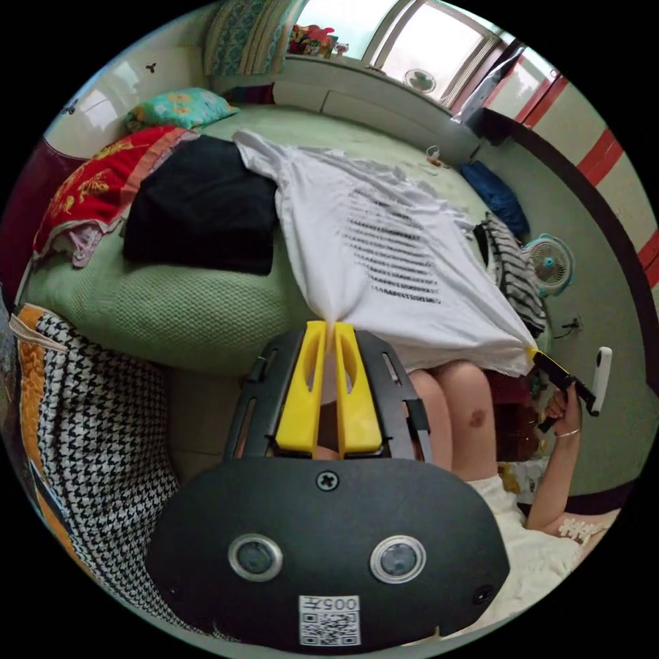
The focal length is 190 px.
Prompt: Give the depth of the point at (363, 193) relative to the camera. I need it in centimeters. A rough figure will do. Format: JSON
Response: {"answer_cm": 40}

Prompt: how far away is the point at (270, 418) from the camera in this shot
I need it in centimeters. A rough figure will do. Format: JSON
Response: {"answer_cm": 7}

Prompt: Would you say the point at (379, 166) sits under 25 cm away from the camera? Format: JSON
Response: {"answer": false}

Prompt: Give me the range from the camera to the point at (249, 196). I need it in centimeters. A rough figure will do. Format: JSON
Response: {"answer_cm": 27}

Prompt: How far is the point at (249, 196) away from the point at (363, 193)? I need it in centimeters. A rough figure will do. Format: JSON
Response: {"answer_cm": 27}

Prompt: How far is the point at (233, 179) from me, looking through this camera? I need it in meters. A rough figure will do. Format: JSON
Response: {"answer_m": 0.26}

